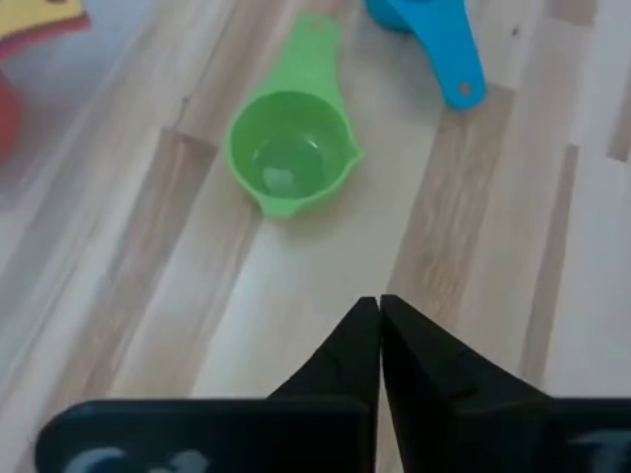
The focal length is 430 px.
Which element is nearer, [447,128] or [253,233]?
[253,233]

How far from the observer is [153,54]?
0.299 meters

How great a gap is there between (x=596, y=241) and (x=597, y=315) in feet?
0.163

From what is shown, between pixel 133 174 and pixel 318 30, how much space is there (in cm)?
16.2

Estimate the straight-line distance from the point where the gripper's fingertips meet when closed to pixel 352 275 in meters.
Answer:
0.155

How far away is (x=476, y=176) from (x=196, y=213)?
0.185m

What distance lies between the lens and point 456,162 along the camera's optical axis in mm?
283

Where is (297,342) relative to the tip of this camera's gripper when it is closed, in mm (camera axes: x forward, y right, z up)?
(144, -26, -43)

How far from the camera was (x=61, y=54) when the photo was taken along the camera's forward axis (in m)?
0.297

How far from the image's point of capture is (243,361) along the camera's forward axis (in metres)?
0.250

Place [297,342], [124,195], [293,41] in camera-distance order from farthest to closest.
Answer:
[293,41] > [124,195] > [297,342]

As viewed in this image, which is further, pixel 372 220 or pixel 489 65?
pixel 489 65

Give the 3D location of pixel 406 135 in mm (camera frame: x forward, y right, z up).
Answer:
(287, 62, 68)

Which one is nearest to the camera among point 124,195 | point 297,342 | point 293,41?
point 297,342

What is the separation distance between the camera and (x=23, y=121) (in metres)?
0.283

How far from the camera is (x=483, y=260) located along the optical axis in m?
0.267

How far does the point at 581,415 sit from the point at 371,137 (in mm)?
266

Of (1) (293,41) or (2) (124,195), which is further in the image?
(1) (293,41)

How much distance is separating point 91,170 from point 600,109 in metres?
0.352

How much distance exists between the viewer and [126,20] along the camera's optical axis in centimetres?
30.5

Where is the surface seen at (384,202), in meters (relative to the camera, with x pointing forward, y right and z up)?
(0.275, 0.045, 0.022)

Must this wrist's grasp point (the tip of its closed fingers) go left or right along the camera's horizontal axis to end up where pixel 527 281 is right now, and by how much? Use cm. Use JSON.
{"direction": "right", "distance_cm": 12.0}

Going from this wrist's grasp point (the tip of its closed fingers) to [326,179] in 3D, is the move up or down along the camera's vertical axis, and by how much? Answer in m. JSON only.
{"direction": "up", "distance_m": 0.057}

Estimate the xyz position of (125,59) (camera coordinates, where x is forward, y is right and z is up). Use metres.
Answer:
(0.297, -0.129, 0.121)

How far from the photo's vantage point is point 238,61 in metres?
0.299

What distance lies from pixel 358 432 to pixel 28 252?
11.30 inches

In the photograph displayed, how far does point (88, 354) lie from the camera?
0.817 ft
